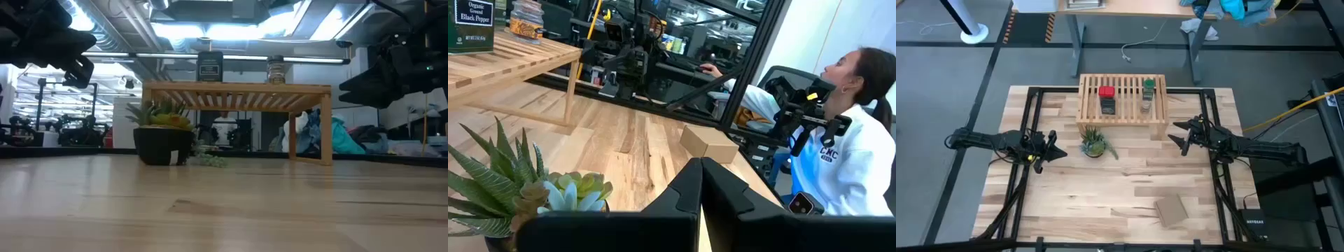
Compute the depth of the spot at <508, 98> in camera coordinates. 0.539m
How far is the spot at <633, 172> away from the spot at <586, 189>? 0.197m
Estimate how far from the lens the spot at <586, 189> is. 0.221m
From this vantage point, how far off is the spot at <604, 104>? 0.704m
distance the spot at <807, 23> and the spot at <579, 57> 2.561m
